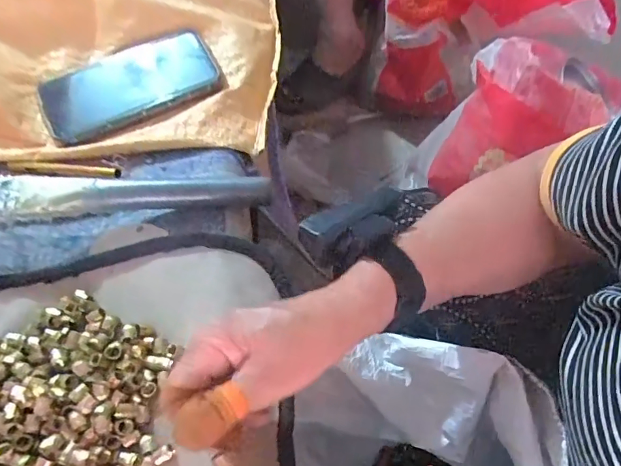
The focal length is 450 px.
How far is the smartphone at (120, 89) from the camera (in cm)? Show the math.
Opposite edges: (45, 121), (212, 54)
Real size parallel to the image plane ≈ 17.3 cm
Size in the image = sqrt((212 - 45)^2 + (121 - 54)^2) = 180 px
Distance from the camera = focal length * real size / size in the image = 450 * 17.3 / 180 = 43.2 cm
